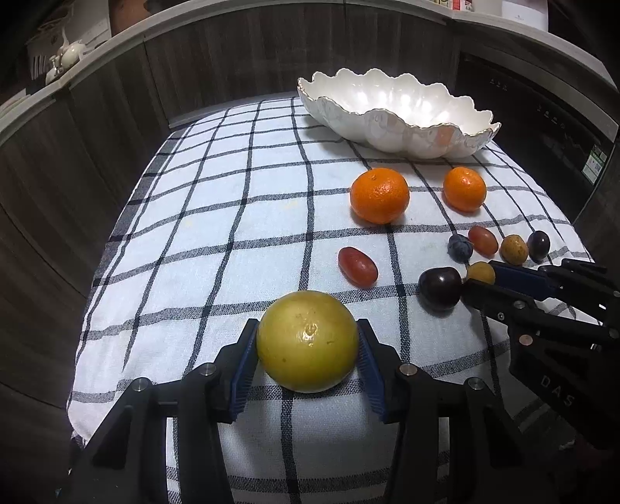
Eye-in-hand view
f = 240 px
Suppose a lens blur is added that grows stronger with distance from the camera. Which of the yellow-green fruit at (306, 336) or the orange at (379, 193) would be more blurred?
the orange
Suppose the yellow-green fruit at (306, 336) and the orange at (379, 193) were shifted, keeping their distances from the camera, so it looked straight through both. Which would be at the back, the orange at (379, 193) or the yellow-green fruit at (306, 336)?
the orange
